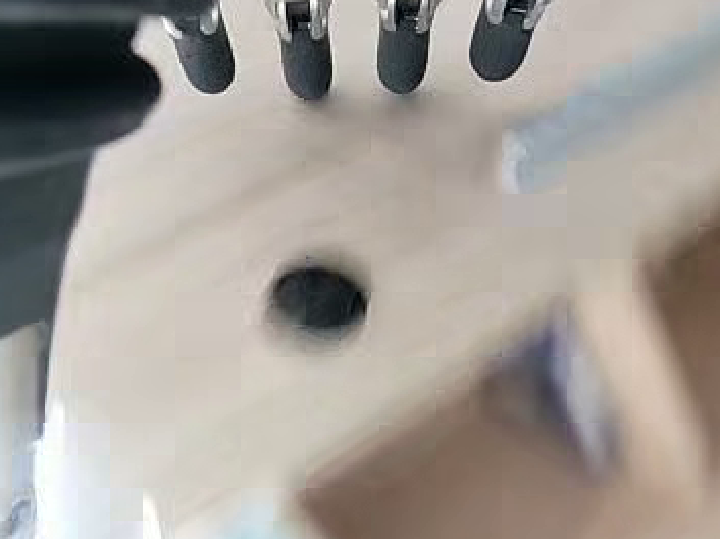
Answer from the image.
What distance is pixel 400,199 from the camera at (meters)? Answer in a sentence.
Pixel 400,199 has a depth from the camera of 0.207 m.
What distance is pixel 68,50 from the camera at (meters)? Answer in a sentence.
Pixel 68,50 has a depth from the camera of 0.050 m.
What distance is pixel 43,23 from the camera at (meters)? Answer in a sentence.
Pixel 43,23 has a depth from the camera of 0.048 m.
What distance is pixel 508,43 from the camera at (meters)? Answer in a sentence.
Pixel 508,43 has a depth from the camera of 0.163 m.
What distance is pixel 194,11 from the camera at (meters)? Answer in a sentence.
Pixel 194,11 has a depth from the camera of 0.058 m.
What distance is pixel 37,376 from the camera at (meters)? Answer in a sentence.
Pixel 37,376 has a depth from the camera of 0.112 m.
